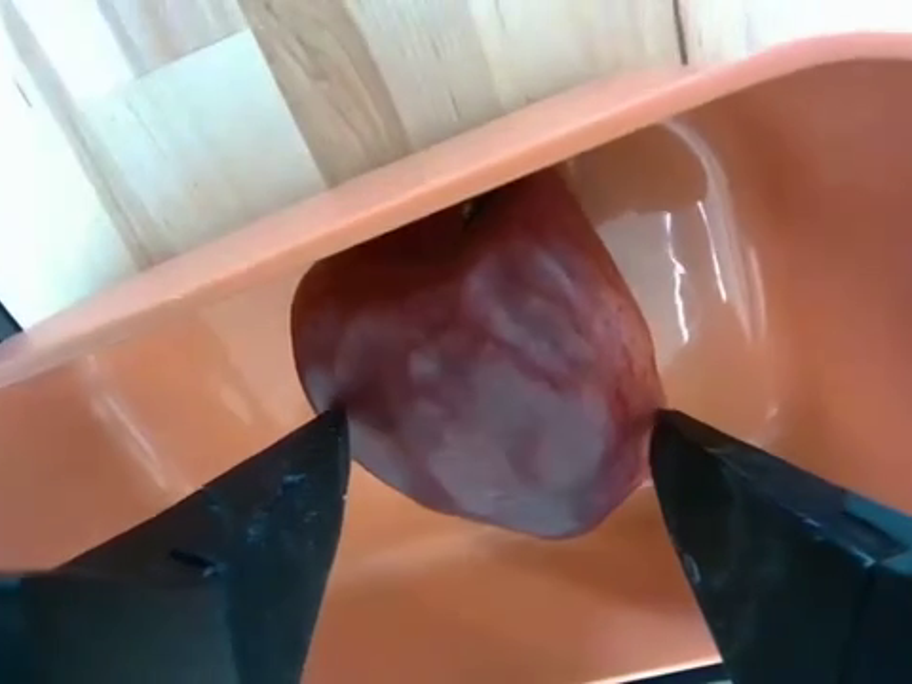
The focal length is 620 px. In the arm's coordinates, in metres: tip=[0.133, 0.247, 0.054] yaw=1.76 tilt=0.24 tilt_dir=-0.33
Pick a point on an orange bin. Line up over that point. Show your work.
Orange bin: pixel (764, 247)
Spot straight below the gripper: (516, 445)
Error right in the picture ≈ 0.054 m
Error up in the picture ≈ 0.016 m
Picture right, in the arm's axes = (cos(yaw), sin(yaw)) = (cos(1.76), sin(1.76)) = (-0.188, 0.982)
Picture up, in the arm's axes = (-sin(yaw), cos(yaw)) = (-0.982, -0.188)
Move = error right × picture right + error up × picture up = 0.054 × (-0.188, 0.982) + 0.016 × (-0.982, -0.188) = (-0.026, 0.050) m
New position = tip + move = (0.133, 0.247) + (-0.026, 0.050) = (0.107, 0.297) m
Distance to move = √((-0.026)² + 0.050²) = 0.056 m
Lined up already (within 0.02 m)? 0.056 ≥ 0.02, so no
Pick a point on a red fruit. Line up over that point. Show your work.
Red fruit: pixel (481, 371)
Spot straight below the gripper: (516, 445)
Error right in the picture ≈ -0.006 m
Error up in the picture ≈ 0.015 m
Picture right, in the arm's axes = (cos(yaw), sin(yaw)) = (cos(1.76), sin(1.76)) = (-0.188, 0.982)
Picture up, in the arm's axes = (-sin(yaw), cos(yaw)) = (-0.982, -0.188)
Move = error right × picture right + error up × picture up = -0.006 × (-0.188, 0.982) + 0.015 × (-0.982, -0.188) = (-0.014, -0.009) m
New position = tip + move = (0.133, 0.247) + (-0.014, -0.009) = (0.119, 0.238) m
Distance to move = √((-0.014)² + (-0.009)²) = 0.017 m
Lined up already (within 0.02 m)? 0.017 < 0.02, so yes
